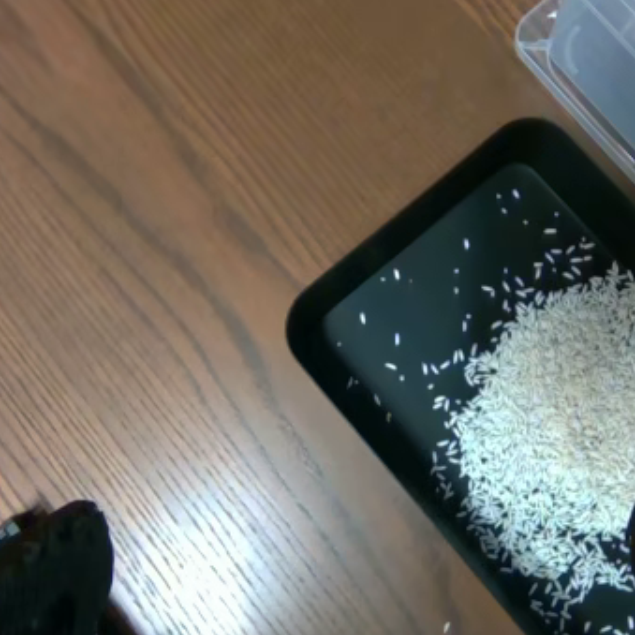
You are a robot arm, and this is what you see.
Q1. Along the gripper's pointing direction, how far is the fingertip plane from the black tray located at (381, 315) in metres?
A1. 0.243 m

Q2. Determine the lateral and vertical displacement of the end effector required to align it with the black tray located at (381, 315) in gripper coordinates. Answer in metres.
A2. Right: 0.009 m, then down: 0.082 m

